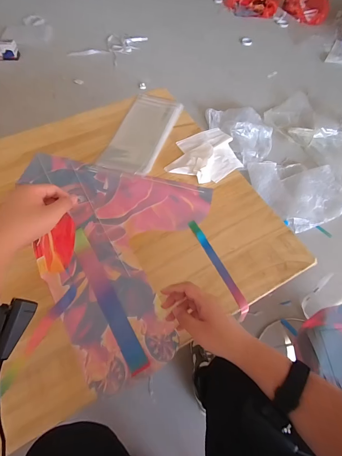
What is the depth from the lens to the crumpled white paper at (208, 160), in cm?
79.5
